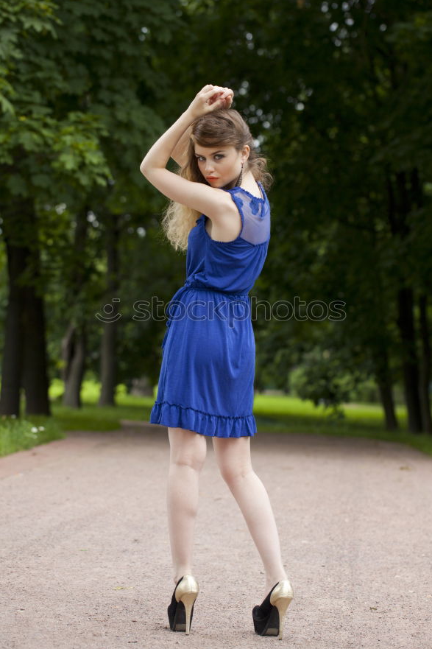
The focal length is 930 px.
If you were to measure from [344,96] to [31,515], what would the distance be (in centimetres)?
1370

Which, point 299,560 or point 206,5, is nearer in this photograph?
point 299,560

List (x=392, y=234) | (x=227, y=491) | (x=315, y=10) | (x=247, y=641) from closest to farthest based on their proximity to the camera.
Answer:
(x=247, y=641)
(x=227, y=491)
(x=315, y=10)
(x=392, y=234)

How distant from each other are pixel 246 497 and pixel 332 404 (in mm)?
18957

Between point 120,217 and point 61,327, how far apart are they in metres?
7.12

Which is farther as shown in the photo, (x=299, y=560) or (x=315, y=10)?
(x=315, y=10)

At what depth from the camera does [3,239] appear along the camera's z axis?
15.3m

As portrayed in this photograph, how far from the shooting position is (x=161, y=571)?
456 centimetres

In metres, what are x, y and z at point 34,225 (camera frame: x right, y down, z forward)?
(-2.90, -1.58, 14.91)

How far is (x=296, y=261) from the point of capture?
18.5 meters

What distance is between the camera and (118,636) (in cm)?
345

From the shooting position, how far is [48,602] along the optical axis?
384 cm

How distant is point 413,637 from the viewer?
11.8 ft

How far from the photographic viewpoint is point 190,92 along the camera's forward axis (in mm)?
16357

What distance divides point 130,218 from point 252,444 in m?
12.4

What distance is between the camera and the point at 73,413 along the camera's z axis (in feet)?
63.9

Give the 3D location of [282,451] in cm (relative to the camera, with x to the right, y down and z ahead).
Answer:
(83, 159, 1173)

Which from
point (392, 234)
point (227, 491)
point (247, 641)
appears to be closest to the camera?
point (247, 641)

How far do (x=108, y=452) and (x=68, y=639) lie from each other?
691 cm

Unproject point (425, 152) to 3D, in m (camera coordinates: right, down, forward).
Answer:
(3.14, -2.58, 13.98)

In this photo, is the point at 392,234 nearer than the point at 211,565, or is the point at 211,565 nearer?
the point at 211,565

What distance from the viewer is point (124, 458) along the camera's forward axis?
9751 mm

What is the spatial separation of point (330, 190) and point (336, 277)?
5.99ft
